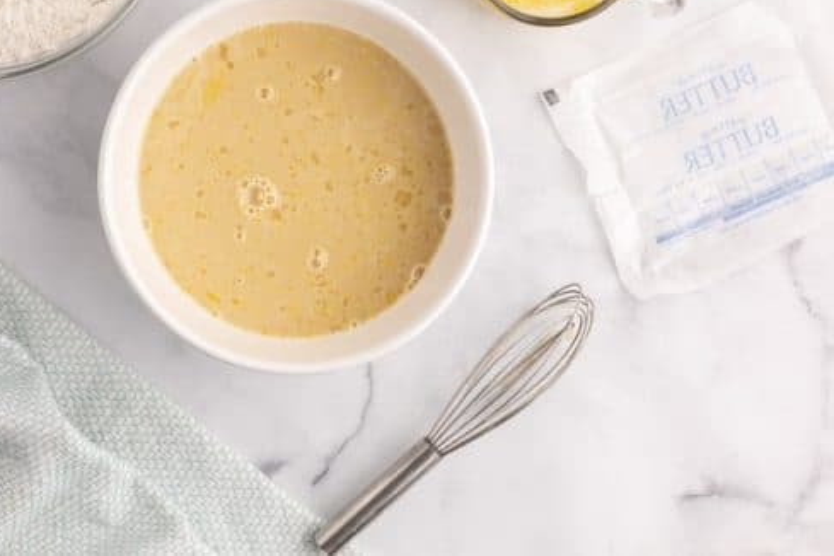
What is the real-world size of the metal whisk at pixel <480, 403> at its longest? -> about 0.196m
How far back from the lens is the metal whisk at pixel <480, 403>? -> about 0.880m
